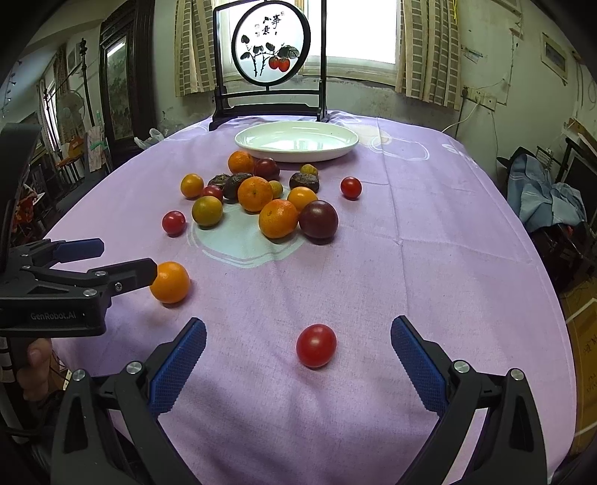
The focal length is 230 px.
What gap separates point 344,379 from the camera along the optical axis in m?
0.142

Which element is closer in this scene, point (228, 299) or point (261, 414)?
point (261, 414)

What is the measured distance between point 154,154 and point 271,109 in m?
0.370

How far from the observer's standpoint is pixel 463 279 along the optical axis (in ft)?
0.652

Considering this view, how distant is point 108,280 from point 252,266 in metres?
0.141

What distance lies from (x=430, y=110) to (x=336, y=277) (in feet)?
4.022

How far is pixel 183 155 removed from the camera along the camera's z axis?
0.449m

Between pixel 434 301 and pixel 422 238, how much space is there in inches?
3.49

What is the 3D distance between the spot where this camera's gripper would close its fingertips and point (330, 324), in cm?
5.5

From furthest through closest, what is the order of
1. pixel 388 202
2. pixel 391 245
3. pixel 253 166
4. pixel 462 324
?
pixel 253 166 > pixel 388 202 > pixel 391 245 > pixel 462 324

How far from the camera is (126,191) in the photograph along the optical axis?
1.147 ft

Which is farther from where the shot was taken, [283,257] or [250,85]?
[250,85]

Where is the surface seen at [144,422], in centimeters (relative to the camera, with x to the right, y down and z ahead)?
(-4.3, 4.6, 3.9)

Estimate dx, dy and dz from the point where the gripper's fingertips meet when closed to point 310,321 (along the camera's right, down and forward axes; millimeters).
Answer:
(8, 17, 48)

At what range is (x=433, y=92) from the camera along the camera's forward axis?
28.26 inches

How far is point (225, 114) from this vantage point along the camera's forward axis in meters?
0.641

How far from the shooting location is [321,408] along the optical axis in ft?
0.419

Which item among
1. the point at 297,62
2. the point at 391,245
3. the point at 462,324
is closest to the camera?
the point at 462,324

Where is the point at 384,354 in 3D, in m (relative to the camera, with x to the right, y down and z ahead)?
(0.064, 0.076, 0.154)

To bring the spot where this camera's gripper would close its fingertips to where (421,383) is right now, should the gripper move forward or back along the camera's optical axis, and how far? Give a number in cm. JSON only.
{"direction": "back", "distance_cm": 5.7}

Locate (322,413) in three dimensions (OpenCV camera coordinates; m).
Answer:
(0.015, 0.105, 0.125)

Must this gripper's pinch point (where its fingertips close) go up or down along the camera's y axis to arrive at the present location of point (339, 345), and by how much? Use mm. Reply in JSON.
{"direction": "down", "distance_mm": 32}

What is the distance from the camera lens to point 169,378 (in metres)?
0.067

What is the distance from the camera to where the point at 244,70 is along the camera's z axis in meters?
0.548

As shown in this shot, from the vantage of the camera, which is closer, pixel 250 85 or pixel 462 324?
pixel 462 324

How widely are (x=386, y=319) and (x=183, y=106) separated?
1.757m

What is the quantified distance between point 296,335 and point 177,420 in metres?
0.114
